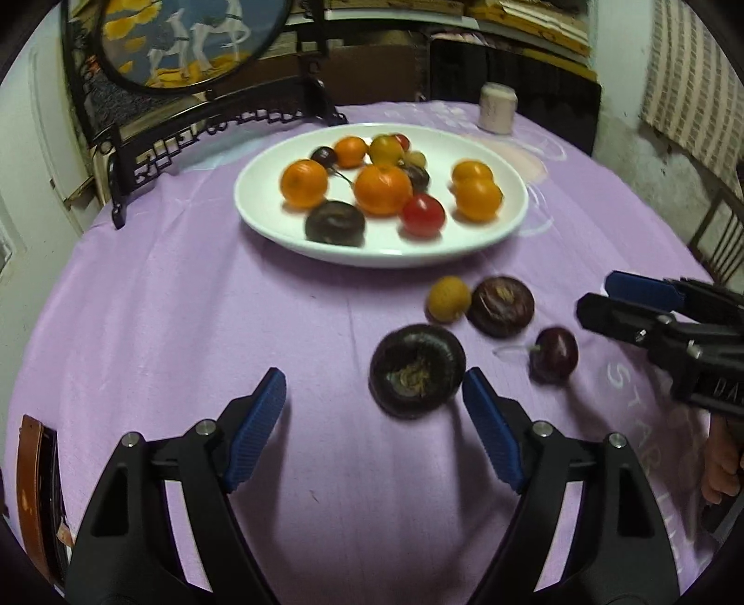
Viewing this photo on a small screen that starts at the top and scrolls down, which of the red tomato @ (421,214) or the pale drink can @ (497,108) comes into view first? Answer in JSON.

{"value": "the pale drink can"}

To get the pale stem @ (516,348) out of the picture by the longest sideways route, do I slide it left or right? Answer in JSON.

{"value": "left"}

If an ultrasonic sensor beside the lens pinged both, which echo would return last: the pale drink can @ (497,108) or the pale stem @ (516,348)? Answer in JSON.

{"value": "the pale drink can"}

